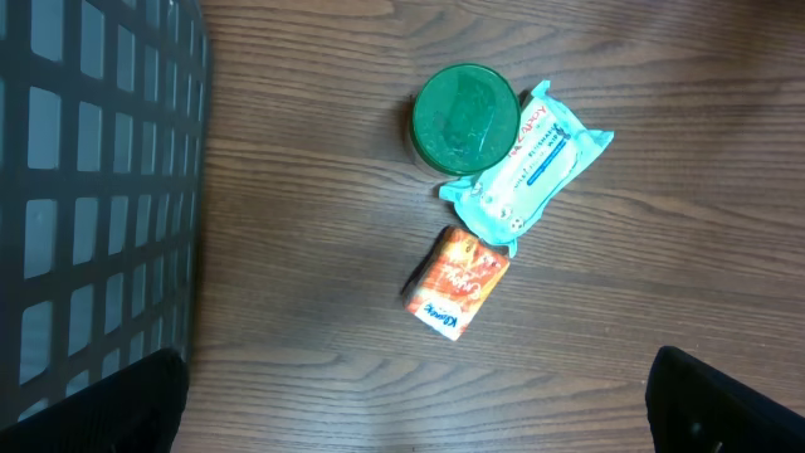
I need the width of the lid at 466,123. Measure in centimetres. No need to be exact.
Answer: 6 centimetres, roughly.
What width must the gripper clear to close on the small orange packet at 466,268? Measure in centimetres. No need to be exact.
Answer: Just about 5 centimetres.
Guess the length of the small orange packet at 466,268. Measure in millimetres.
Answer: I make the small orange packet at 466,268 about 72 millimetres.
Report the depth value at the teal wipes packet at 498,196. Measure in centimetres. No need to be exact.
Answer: Approximately 31 centimetres.
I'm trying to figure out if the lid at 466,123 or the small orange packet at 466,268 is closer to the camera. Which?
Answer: Closer: the lid
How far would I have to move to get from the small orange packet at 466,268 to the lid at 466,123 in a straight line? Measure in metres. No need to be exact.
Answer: Roughly 0.11 metres.
